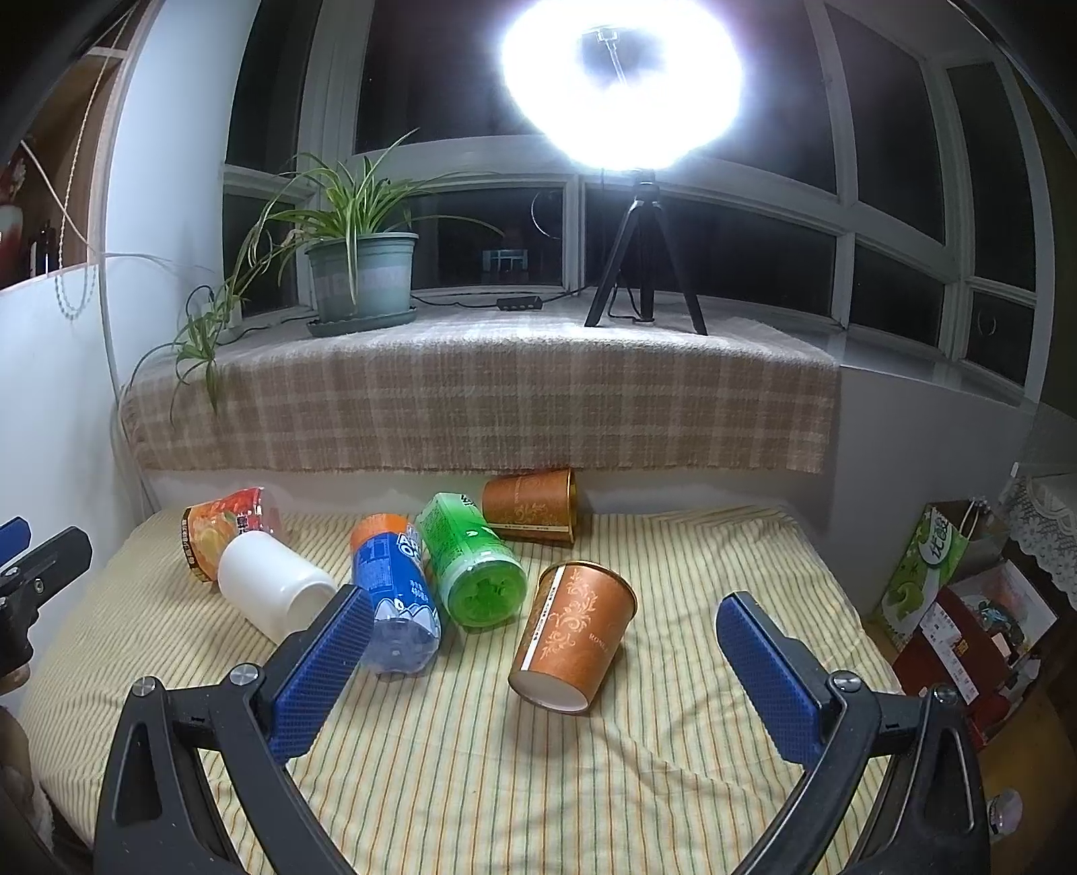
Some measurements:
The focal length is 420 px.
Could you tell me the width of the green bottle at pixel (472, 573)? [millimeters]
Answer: 59 mm
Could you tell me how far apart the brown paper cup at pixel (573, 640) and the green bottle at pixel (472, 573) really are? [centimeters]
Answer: 8.9 cm
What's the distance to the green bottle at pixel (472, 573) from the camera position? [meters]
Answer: 0.280 m
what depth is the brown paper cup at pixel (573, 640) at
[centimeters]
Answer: 22.8 cm
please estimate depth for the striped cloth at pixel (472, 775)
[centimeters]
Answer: 19.3 cm
